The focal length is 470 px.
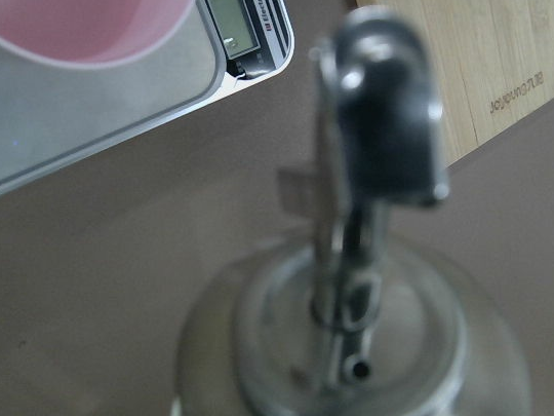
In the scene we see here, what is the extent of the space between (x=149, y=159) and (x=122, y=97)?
5.4 cm

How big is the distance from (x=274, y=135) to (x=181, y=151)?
0.063m

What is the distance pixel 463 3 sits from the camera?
34.3cm

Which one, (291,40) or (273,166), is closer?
(291,40)

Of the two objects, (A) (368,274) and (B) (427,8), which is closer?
(A) (368,274)

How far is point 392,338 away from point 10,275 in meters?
0.198

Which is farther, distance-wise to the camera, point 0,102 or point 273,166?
point 273,166

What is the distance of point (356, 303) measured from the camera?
15.1 centimetres

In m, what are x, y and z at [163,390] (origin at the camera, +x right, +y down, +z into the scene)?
(-0.071, 0.114, 0.300)

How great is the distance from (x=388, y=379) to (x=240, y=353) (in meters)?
0.045

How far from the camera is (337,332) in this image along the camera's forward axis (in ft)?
0.483

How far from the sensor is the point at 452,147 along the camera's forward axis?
36.4 cm

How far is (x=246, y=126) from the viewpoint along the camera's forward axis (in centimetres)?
29.5

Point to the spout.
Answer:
[382, 121]

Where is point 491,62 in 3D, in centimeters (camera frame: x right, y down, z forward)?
(16.8, -11.4, 36.8)

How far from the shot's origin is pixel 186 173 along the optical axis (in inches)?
11.09

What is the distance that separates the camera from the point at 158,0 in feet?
0.540

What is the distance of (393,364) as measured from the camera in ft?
0.489
